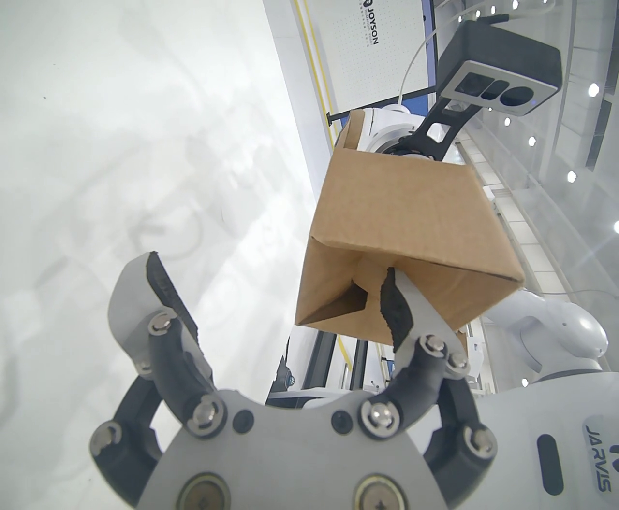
From where this photo was taken, how far away is the brown corrugated carton at (410, 228)?
Answer:
Close to 0.091 m.
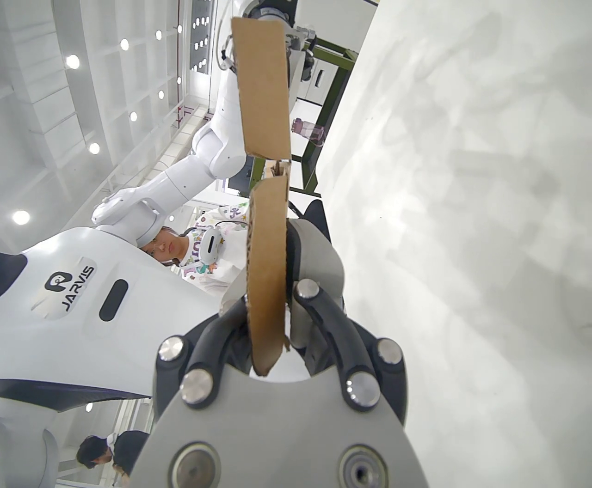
From where this photo was taken, how far away is the carton at (262, 84)?
Answer:
Close to 0.080 m.
